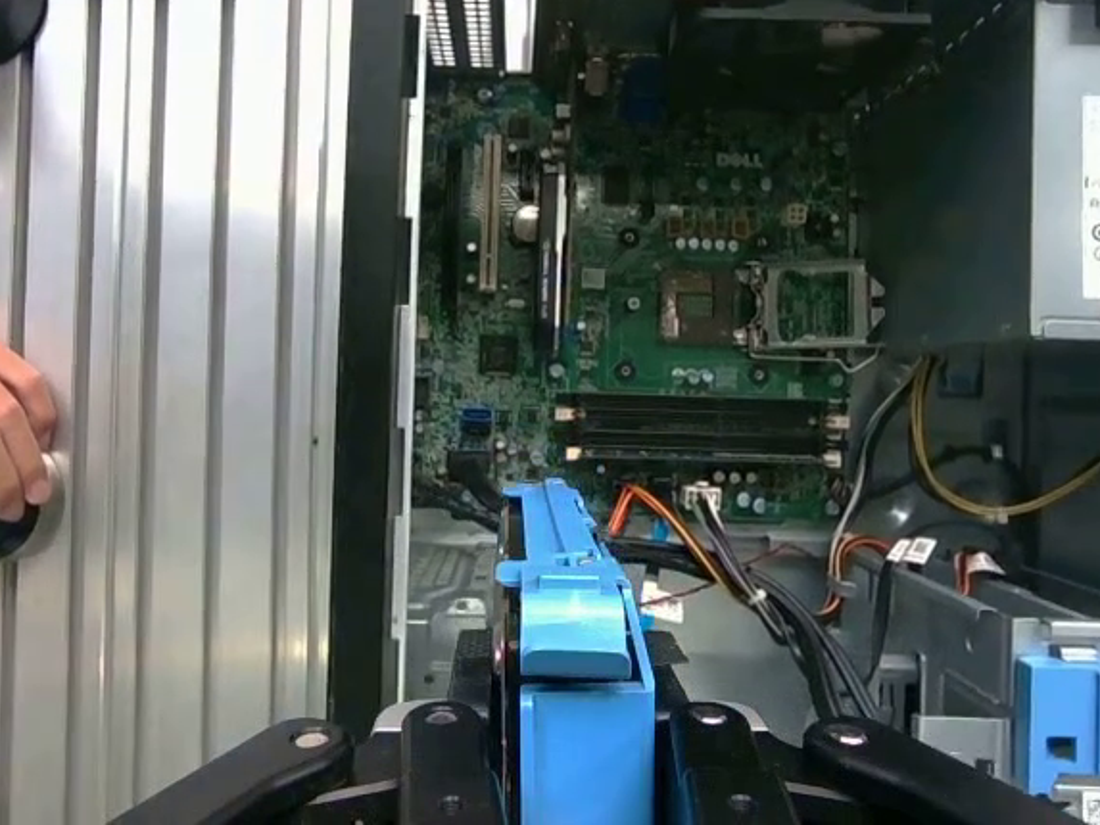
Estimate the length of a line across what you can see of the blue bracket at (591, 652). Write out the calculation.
Physical size ≈ 2.1 cm
Opposite edges: (520, 660), (644, 647)
Size in pixels = √((644 − 520)² + (660 − 647)²) = 125 px
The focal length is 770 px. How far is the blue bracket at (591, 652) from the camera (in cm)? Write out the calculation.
Depth = focal length × physical size / size in pixels = 770 × 2.1 / 125 = 12.9 cm
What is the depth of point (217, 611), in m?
0.441
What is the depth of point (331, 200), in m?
0.447
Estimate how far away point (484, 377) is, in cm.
42.4
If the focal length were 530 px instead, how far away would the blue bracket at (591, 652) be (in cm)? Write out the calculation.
Depth = focal length × physical size / size in pixels = 530 × 2.1 / 125 = 8.9 cm
